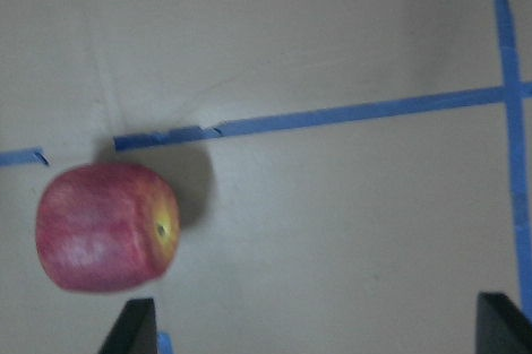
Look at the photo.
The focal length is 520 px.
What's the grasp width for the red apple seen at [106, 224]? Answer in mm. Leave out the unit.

78

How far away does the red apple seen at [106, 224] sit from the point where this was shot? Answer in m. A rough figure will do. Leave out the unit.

0.28

